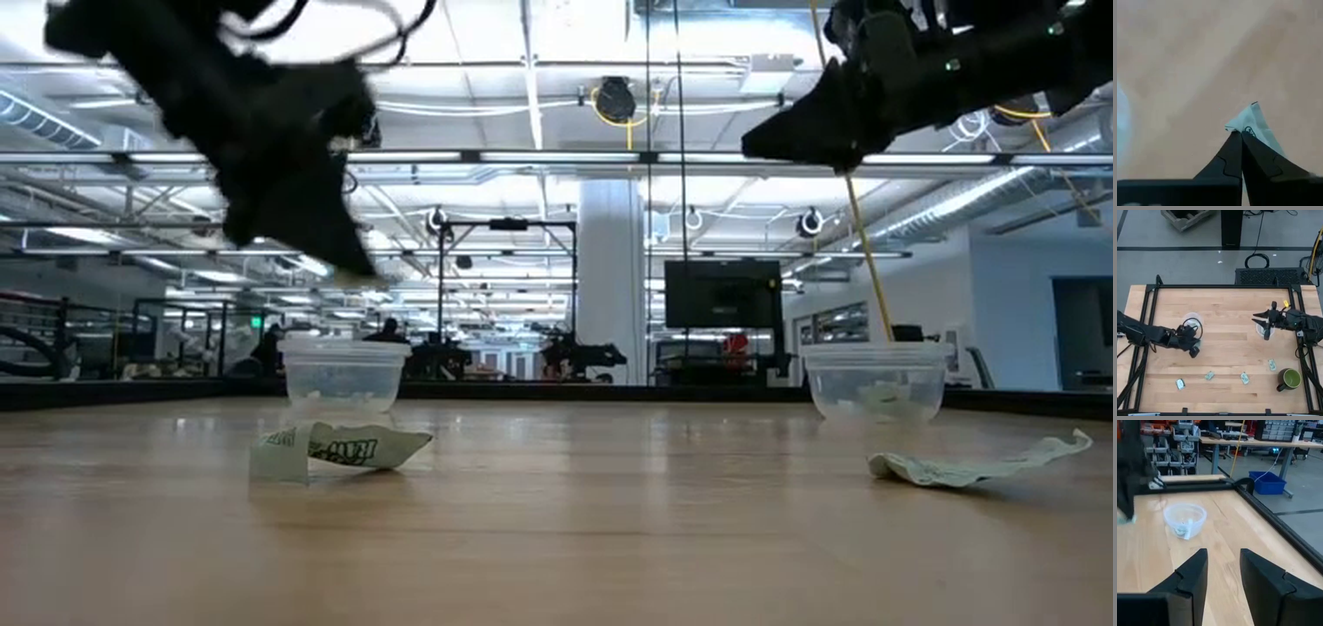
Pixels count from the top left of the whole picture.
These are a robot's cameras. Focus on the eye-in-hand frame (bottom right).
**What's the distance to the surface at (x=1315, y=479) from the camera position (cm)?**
396.6cm.

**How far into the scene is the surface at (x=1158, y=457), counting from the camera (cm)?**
225.7cm.

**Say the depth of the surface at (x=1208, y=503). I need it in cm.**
62.9cm.

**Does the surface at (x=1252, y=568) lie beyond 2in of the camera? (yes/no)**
Yes.

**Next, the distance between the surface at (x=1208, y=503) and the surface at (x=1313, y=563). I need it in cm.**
35.6cm.

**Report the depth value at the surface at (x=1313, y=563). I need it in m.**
0.429m.

